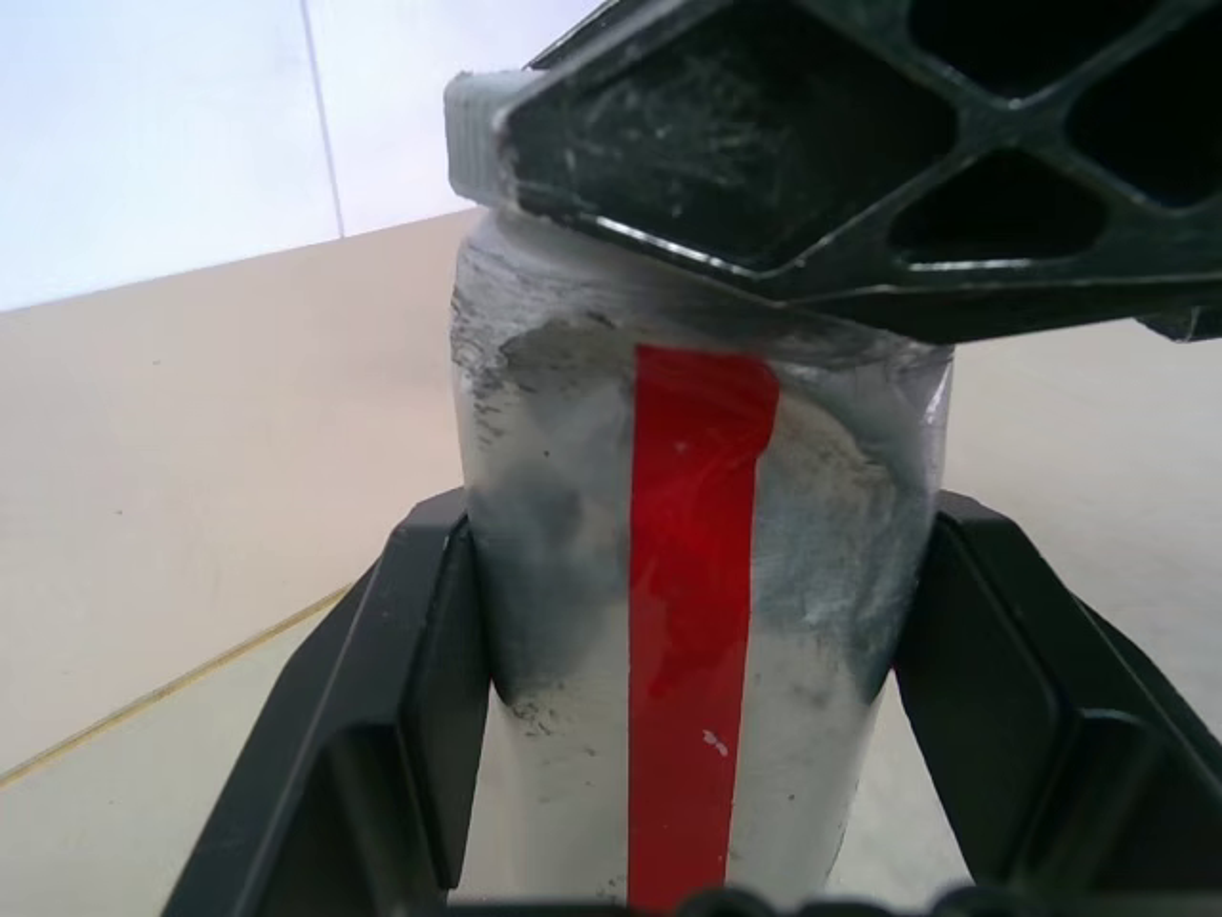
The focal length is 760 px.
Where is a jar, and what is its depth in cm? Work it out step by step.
Position in the image: (697, 633)
Edges: (477, 551), (911, 592)
Span in the image = √((911 - 477)² + (592 - 551)²) = 436 px
Actual span ≈ 4.6 cm
Distance from the camera = focal length × actual span / span in the image = 760 × 4.6 / 436 = 8.0 cm
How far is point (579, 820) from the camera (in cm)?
8.8
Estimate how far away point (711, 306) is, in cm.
6.2
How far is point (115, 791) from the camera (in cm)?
19.6
